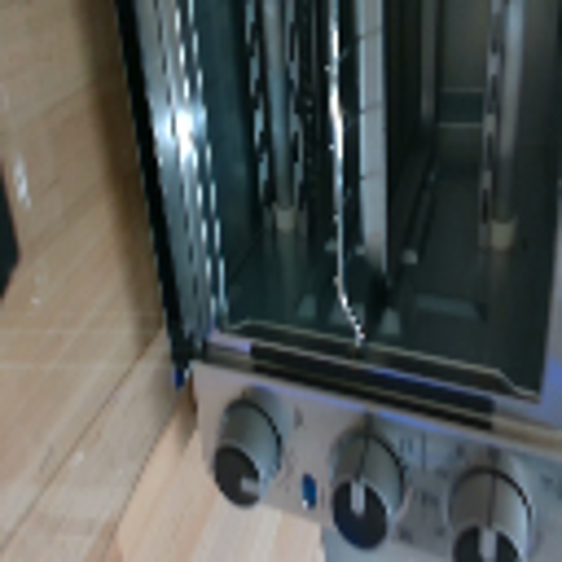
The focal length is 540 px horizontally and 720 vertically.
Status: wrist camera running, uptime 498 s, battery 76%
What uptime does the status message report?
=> 498 s
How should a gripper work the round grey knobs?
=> Grip the sides and twist gently
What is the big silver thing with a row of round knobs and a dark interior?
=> It is a small electric oven, like a toaster oven.
State how much farther from the camera point (x=274, y=300) is than point (x=129, y=252). Report lengths in cm.
=> 5.1 cm.
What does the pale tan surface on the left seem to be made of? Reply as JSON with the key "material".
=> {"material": "wood"}
